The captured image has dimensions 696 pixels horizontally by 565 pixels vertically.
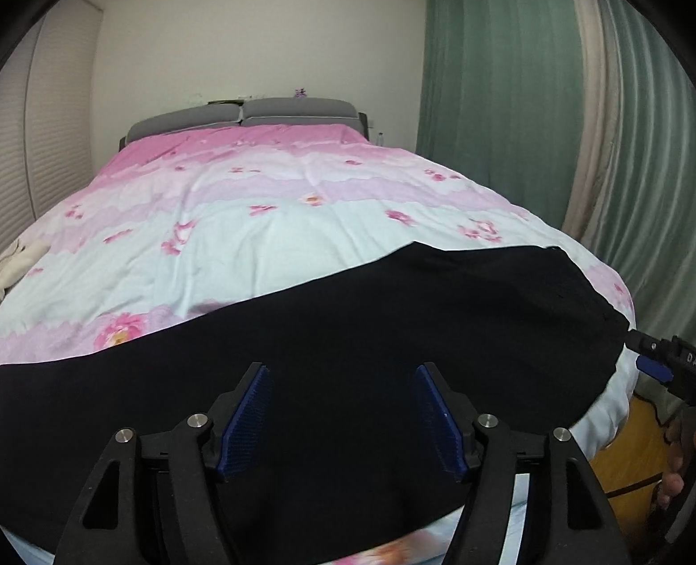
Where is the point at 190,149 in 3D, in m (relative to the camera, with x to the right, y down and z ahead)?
(-0.779, -0.679, 1.091)

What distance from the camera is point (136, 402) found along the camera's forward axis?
5.82 inches

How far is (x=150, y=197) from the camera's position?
19.33 inches

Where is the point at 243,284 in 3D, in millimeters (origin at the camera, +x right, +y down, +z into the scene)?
(-117, 2, 292)

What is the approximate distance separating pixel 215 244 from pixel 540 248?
0.529 metres

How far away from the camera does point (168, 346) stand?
0.653 ft

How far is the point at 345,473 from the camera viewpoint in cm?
13.6

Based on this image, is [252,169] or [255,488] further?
[252,169]

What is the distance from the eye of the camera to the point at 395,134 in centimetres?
224.3

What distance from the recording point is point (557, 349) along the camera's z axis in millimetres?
228

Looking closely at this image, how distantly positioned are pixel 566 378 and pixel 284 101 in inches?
85.47

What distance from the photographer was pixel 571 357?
0.218 metres

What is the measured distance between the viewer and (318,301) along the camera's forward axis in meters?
0.255

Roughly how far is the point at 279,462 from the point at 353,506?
0.053 meters

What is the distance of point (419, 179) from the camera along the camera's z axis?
72.4cm

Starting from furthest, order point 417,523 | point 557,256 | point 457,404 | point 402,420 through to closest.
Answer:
point 557,256, point 402,420, point 417,523, point 457,404

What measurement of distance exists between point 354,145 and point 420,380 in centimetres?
128.1

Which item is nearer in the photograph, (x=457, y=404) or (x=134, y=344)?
(x=457, y=404)

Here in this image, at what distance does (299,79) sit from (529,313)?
2.309m

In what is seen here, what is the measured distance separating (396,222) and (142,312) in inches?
15.90

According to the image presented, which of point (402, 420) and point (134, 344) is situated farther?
point (134, 344)

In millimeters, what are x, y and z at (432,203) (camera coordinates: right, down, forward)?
(189, -179, 578)

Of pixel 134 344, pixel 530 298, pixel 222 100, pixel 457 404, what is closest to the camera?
pixel 457 404
